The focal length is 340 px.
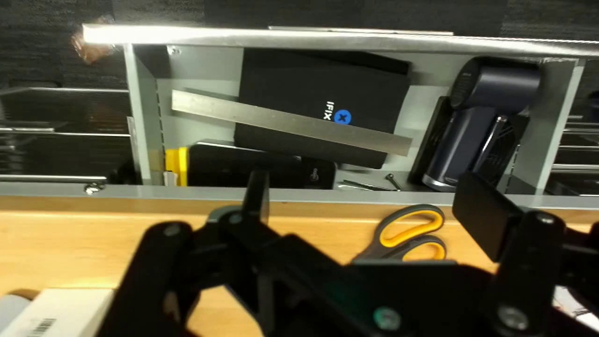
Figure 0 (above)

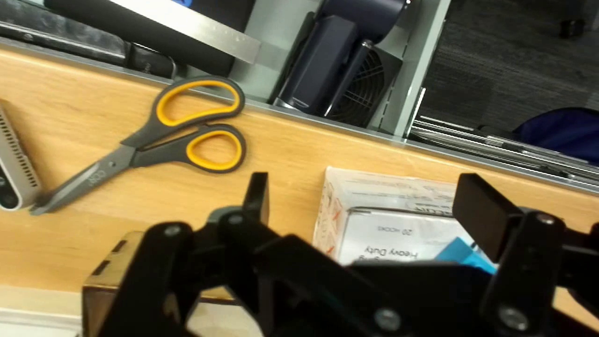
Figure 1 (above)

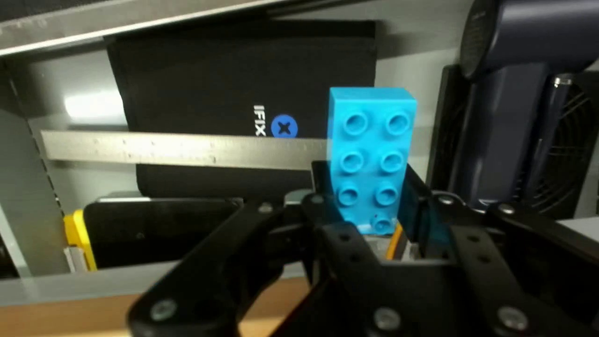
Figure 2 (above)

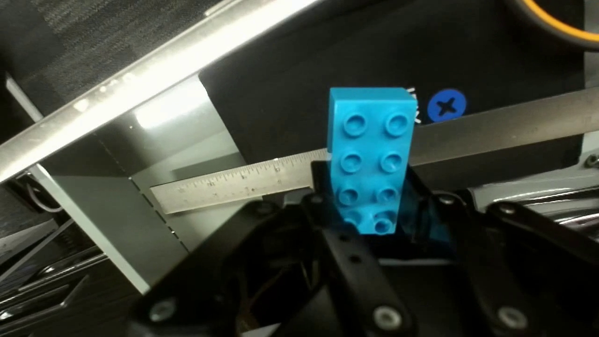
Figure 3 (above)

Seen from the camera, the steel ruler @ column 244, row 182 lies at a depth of ten inches.
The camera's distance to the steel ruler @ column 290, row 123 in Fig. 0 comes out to eighteen inches.
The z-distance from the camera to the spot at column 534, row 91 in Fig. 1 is fifty-six inches.
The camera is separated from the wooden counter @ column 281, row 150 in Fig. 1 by twelve inches.
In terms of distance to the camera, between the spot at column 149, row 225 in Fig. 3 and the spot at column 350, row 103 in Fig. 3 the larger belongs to the spot at column 149, row 225 in Fig. 3.
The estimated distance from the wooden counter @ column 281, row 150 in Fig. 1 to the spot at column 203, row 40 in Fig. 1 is six inches.
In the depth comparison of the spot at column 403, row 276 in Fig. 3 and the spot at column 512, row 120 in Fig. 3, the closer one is the spot at column 403, row 276 in Fig. 3.
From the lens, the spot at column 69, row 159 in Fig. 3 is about ten inches away.
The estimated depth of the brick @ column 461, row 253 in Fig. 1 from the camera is nine inches.
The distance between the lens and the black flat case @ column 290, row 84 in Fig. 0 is seventeen inches.
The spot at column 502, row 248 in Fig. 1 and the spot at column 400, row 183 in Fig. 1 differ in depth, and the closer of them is the spot at column 502, row 248 in Fig. 1.
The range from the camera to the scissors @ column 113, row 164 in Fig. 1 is eleven inches.
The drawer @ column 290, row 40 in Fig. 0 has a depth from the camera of fifteen inches.
